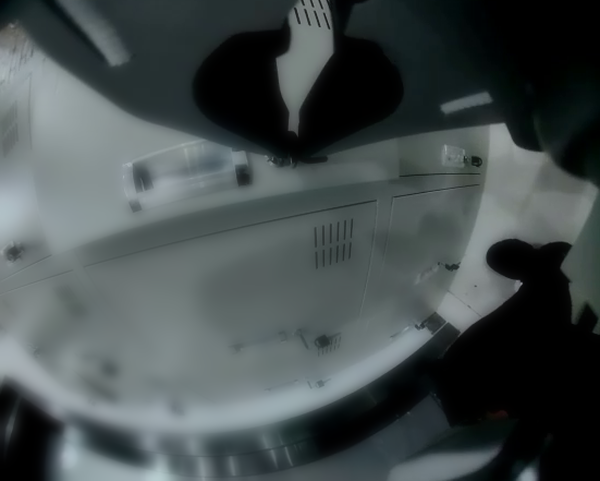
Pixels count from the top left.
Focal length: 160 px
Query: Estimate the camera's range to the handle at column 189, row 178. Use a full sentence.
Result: The range from the camera to the handle at column 189, row 178 is 145 millimeters.
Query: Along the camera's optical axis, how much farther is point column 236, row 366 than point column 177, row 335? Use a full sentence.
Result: In this image, point column 236, row 366 is behind point column 177, row 335 by roughly 80 millimeters.
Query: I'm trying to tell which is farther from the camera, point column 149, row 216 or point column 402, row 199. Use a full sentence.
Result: From the camera's viewpoint, the farther of point column 149, row 216 and point column 402, row 199 is point column 402, row 199.
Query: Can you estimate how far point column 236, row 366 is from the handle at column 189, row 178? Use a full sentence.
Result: A straight line from the handle at column 189, row 178 to point column 236, row 366 would be 369 millimeters long.
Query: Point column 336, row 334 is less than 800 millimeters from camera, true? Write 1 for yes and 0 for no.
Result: 1
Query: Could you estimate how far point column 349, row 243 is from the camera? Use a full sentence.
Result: The photo places point column 349, row 243 at a depth of 244 millimeters.
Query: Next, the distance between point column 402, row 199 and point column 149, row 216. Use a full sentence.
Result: Point column 402, row 199 and point column 149, row 216 are 358 millimeters apart.
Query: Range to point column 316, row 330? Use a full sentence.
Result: Point column 316, row 330 lies at roughly 312 millimeters from the camera.
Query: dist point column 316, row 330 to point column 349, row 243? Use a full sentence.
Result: The real-world distance between point column 316, row 330 and point column 349, row 243 is approximately 194 millimeters.
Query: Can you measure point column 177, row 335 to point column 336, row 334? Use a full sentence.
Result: The real-world distance between point column 177, row 335 and point column 336, row 334 is approximately 313 millimeters.
